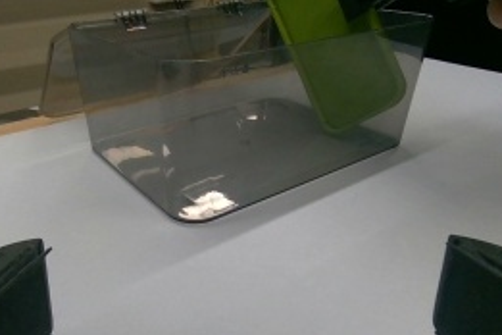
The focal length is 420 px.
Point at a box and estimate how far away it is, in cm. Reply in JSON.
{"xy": [229, 112], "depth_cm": 23.5}
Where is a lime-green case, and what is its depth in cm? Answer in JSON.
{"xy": [352, 76], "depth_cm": 27.7}
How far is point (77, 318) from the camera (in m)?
0.202
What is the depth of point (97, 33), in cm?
33.4
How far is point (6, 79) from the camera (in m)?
1.305
